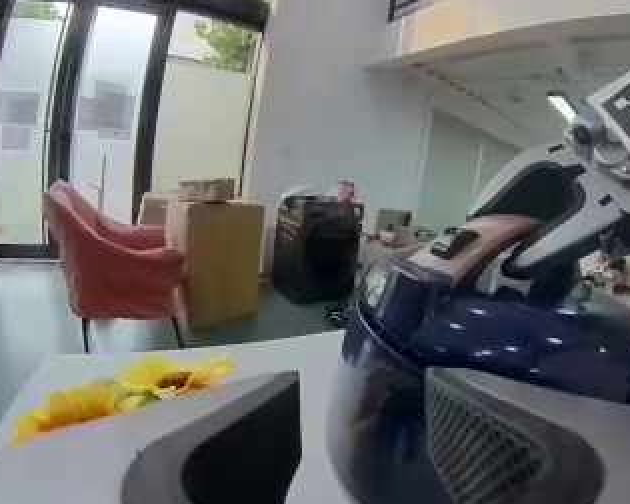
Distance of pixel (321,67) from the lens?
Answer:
2.92 m
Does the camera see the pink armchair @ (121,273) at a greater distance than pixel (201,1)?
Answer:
no
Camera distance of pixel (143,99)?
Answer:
2.47 m
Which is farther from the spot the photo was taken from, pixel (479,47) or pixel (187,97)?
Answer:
pixel (187,97)
